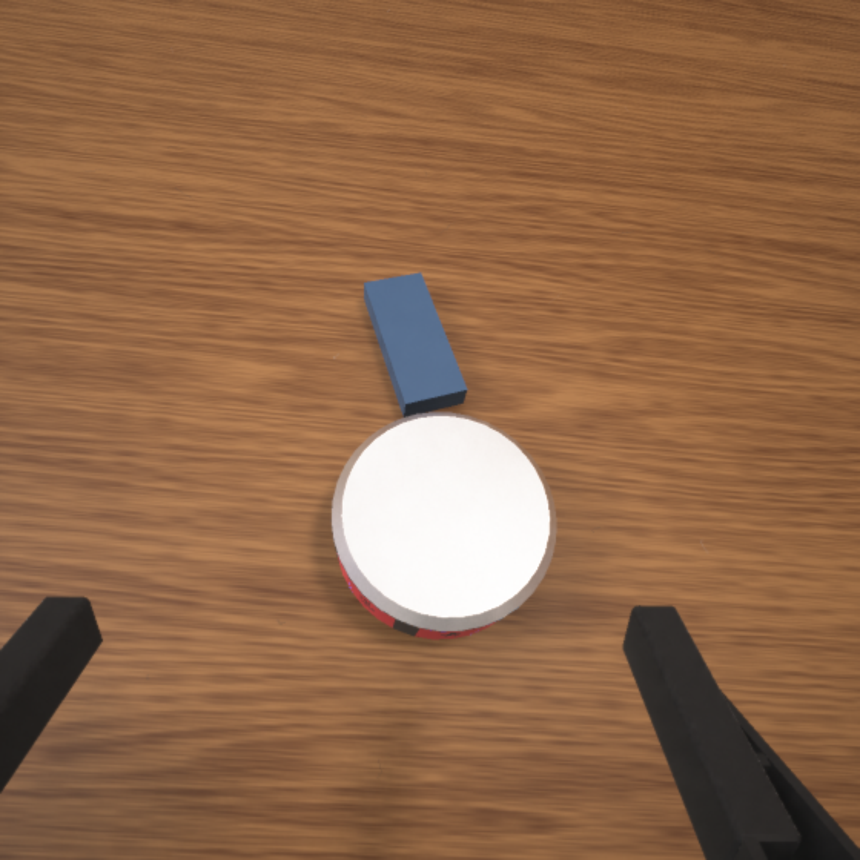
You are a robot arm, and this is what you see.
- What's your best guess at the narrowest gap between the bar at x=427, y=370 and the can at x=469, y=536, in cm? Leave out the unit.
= 1.5
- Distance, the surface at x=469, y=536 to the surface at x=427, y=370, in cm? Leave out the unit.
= 8.8
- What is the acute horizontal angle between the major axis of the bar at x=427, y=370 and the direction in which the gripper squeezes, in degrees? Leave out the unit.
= 71
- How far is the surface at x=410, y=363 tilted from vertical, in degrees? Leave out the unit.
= 90
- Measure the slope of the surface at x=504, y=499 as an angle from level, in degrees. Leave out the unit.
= 0
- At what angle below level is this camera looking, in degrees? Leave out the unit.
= 63
